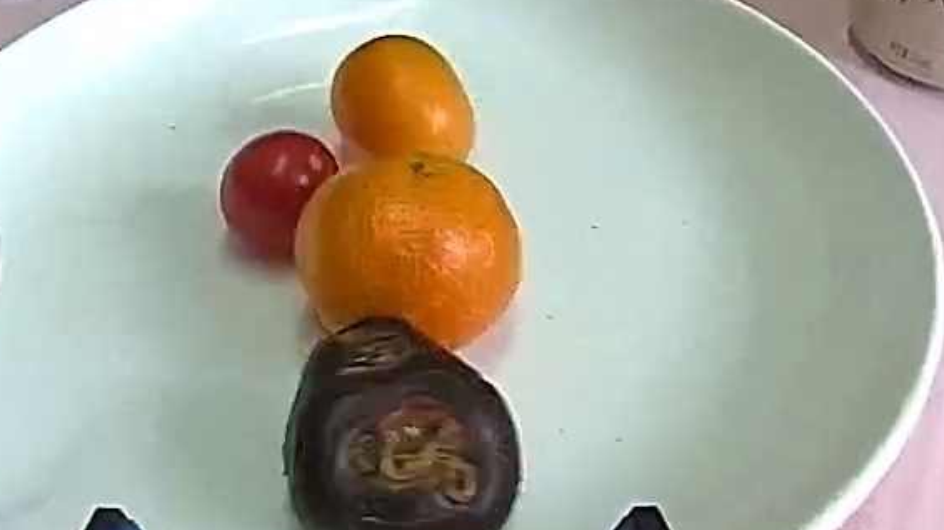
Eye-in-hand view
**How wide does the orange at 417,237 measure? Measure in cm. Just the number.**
4.6

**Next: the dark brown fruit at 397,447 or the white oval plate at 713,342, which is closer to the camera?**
dark brown fruit

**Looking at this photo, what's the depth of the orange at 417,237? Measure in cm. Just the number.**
20.1

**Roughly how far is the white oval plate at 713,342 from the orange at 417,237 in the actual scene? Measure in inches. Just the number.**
3.0

